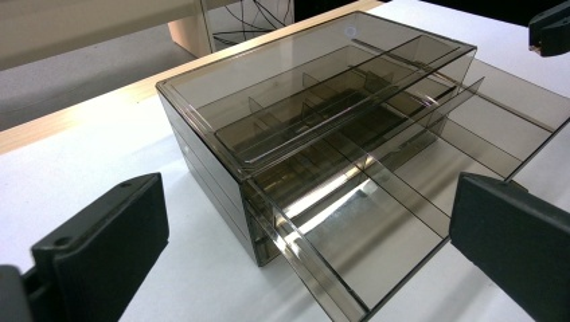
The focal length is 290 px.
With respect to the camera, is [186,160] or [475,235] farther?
[186,160]

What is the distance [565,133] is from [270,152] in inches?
13.89

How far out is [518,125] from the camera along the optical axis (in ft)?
0.794

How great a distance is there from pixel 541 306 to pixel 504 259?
11 millimetres

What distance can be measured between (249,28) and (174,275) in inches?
89.86

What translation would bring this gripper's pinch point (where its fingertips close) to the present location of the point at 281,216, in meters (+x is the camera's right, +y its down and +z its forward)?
(-0.011, 0.020, 0.031)

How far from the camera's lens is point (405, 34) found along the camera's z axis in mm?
278

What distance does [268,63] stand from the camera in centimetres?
28.2

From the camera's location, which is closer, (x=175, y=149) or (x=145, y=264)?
(x=145, y=264)

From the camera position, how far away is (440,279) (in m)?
0.213

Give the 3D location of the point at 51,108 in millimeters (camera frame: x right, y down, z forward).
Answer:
(-1303, -298, 1618)

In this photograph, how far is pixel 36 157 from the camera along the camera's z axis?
12.71 inches

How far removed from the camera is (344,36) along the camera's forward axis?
32.2cm

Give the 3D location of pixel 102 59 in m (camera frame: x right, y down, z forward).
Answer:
(-1.268, -0.710, 2.020)

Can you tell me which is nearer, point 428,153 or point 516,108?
point 516,108

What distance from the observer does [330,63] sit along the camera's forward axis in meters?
0.332

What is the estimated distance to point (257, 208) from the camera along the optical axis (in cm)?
16.7

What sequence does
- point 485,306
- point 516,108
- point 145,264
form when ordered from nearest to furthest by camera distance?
point 145,264
point 485,306
point 516,108

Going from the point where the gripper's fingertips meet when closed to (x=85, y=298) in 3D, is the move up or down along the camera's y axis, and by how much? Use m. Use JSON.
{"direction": "down", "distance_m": 0.020}

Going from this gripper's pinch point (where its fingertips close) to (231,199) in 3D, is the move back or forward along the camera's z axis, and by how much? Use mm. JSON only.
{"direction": "forward", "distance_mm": 71}

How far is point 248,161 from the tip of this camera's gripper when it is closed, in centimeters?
5.8

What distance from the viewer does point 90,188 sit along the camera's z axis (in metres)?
0.289

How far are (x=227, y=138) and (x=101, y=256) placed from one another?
5.15 inches

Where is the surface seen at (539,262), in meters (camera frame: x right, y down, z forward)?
(0.055, 0.022, 0.062)

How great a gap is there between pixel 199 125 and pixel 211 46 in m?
1.696

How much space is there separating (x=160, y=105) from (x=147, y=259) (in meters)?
0.349

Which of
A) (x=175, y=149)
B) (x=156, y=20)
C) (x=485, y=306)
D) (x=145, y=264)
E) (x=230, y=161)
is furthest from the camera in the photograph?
(x=156, y=20)
